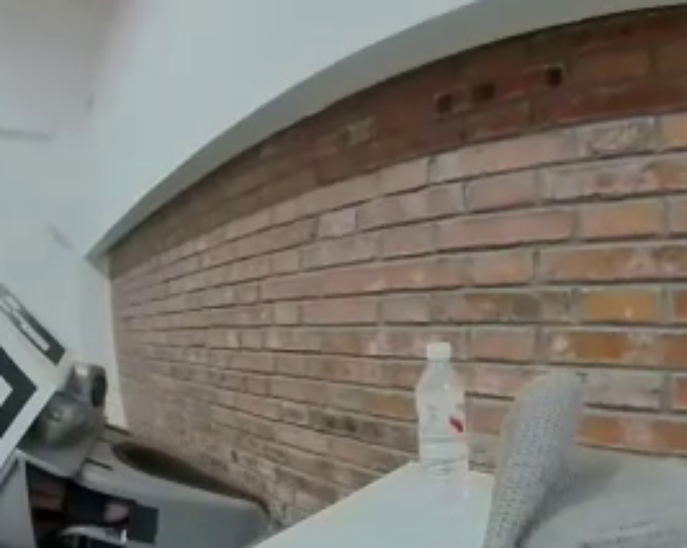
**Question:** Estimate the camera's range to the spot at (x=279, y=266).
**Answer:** About 99.8 centimeters.

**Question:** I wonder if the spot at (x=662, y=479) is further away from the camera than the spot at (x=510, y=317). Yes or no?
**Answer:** No.

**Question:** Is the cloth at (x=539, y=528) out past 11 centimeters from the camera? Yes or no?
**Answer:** No.

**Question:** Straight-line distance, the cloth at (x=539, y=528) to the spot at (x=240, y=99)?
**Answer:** About 95.8 centimeters.

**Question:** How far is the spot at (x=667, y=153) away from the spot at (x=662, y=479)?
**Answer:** About 51.0 centimeters.

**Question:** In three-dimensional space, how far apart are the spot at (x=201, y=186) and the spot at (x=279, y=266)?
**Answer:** About 55.8 centimeters.

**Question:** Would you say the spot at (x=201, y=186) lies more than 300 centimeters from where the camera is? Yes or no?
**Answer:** No.

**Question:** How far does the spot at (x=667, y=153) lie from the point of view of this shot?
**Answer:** About 38.9 centimeters.

